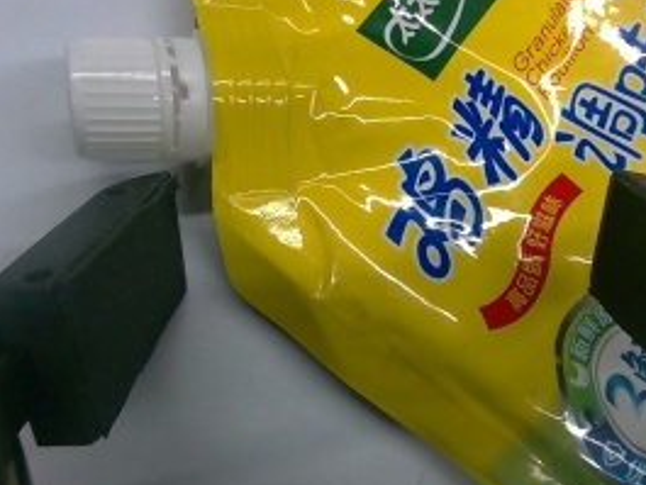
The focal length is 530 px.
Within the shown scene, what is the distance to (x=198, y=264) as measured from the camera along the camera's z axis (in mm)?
100

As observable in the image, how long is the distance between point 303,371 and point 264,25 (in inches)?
2.58

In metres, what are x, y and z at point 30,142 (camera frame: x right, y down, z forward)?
(-0.052, -0.018, 0.097)

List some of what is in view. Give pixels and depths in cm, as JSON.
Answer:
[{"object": "yellow pouch", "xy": [520, 179], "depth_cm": 10.5}, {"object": "white cap", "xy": [125, 96], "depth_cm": 8.7}]

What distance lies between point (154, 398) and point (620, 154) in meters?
0.104

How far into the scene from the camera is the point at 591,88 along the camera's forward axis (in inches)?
4.38

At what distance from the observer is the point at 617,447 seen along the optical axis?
9.5cm

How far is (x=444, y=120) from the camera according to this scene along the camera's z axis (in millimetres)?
104

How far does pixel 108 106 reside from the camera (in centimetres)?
8.7

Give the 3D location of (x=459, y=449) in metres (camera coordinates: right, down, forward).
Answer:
(0.025, 0.038, 0.097)

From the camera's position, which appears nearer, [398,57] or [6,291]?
[6,291]

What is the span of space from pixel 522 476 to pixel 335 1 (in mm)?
98

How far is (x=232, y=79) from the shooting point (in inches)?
3.64

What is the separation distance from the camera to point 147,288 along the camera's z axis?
7.7 cm

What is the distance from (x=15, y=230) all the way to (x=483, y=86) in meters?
0.093

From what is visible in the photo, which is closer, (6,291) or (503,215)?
(6,291)

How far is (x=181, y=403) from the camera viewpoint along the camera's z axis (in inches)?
3.77
